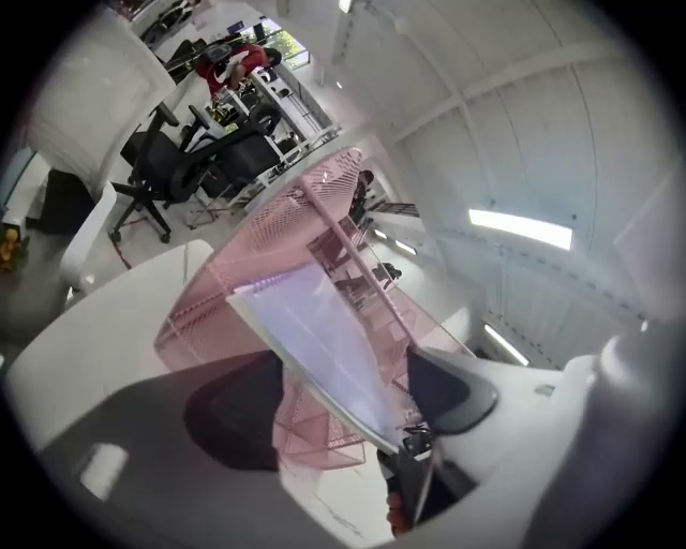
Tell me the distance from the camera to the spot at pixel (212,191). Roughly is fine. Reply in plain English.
91 cm, roughly.
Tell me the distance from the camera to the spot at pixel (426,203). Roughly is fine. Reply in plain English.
284 cm, roughly.
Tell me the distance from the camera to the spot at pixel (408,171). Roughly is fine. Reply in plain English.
256 cm, roughly.
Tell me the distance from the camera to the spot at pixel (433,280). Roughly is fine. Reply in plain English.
379 cm, roughly.
